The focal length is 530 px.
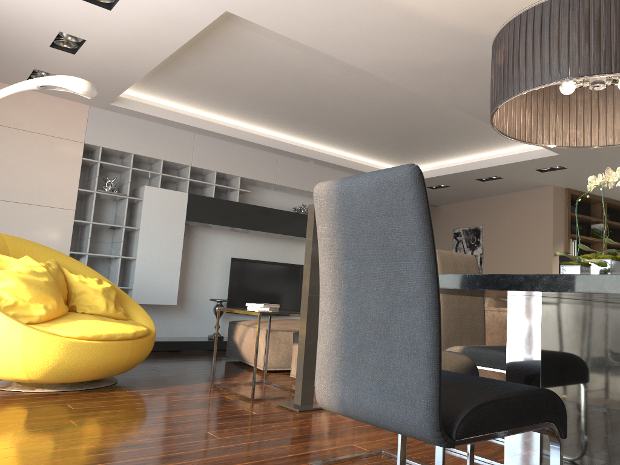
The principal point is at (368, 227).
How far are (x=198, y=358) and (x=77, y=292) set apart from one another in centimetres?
169

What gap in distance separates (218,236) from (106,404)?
3843 millimetres

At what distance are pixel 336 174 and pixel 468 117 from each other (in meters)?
2.45

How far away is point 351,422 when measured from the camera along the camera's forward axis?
295 cm

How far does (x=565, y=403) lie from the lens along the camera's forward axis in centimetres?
165

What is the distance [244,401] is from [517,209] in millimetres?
6029

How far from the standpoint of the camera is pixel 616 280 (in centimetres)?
109

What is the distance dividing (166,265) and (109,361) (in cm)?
259

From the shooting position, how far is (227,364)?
5.05 meters

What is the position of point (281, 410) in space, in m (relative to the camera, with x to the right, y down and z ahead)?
(-0.52, 1.09, 3.17)

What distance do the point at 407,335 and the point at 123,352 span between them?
119 inches

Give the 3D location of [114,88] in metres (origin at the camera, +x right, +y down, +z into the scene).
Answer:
(-2.38, -1.30, 4.99)

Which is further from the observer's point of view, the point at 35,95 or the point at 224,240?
the point at 224,240

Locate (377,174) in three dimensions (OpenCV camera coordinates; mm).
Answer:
(20, -116, 1163)

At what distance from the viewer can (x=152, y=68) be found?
4470 mm

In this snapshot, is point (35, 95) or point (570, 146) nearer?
point (570, 146)

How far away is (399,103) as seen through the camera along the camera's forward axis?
5.46m

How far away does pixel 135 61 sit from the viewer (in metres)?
4.36

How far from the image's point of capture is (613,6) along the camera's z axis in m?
1.68

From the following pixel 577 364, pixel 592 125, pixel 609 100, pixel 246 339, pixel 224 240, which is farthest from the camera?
pixel 224 240

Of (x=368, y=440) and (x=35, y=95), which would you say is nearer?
(x=368, y=440)

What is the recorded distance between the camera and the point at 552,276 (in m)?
1.19

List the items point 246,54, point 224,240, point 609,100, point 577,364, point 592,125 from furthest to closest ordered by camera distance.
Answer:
point 224,240 > point 246,54 > point 592,125 > point 609,100 > point 577,364
